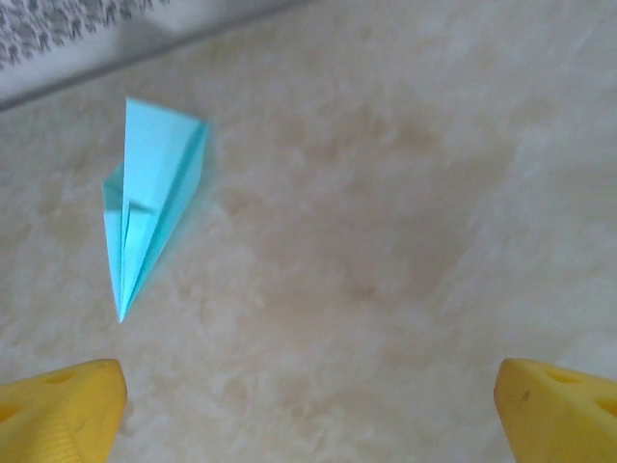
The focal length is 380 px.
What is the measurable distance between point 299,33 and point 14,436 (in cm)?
43.3

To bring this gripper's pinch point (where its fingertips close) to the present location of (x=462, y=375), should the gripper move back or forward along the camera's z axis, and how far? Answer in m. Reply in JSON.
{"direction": "forward", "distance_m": 0.129}

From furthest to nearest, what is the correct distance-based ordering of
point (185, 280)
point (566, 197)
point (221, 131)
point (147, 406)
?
point (221, 131)
point (185, 280)
point (147, 406)
point (566, 197)

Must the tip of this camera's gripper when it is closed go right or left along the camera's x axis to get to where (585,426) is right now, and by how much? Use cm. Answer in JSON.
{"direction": "right", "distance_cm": 4.7}

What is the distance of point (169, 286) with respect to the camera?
327mm

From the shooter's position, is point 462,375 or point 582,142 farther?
point 582,142

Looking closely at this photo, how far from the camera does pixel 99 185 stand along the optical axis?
0.42 metres

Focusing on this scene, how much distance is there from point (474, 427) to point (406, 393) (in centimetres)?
4.0

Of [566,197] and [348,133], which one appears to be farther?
[348,133]

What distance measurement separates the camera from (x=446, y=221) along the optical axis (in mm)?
265

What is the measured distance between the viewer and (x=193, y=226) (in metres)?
0.35

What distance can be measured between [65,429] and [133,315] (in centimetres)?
27.8

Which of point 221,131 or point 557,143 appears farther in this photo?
point 221,131

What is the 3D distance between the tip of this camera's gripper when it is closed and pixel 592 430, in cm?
5.6

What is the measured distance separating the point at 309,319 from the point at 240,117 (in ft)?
0.74

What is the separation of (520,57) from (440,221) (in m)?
0.16

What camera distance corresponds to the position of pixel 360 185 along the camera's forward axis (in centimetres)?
30.2

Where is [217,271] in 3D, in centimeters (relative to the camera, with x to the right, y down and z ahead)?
(-7.6, 3.0, 31.6)

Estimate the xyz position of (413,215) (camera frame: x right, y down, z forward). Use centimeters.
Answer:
(7.6, -1.5, 27.6)

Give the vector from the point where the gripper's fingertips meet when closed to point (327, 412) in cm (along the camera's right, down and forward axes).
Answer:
(1.1, 7.7, 14.7)

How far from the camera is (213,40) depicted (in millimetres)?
464

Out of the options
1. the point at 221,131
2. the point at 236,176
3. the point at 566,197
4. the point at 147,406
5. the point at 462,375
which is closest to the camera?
the point at 462,375

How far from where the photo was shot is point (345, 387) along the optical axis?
24.3 centimetres

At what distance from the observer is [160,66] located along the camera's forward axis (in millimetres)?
482

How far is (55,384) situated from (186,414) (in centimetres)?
22.3

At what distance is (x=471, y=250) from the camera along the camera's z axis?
0.823 feet

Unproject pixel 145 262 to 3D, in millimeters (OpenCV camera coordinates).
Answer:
(-145, 24, 334)
